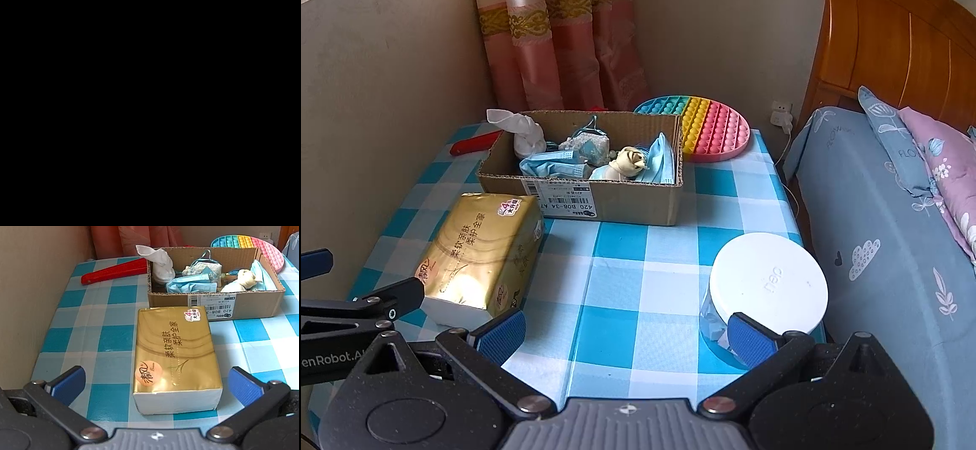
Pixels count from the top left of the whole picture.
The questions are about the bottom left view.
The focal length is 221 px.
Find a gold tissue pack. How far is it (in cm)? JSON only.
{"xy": [174, 354], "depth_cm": 24.9}
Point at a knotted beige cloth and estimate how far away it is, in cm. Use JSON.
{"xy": [245, 277], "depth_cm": 34.1}
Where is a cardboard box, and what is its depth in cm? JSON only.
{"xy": [248, 303], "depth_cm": 33.6}
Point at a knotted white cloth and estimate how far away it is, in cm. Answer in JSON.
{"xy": [160, 262], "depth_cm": 37.7}
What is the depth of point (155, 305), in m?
0.331
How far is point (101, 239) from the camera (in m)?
0.647
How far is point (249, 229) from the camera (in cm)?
115.7
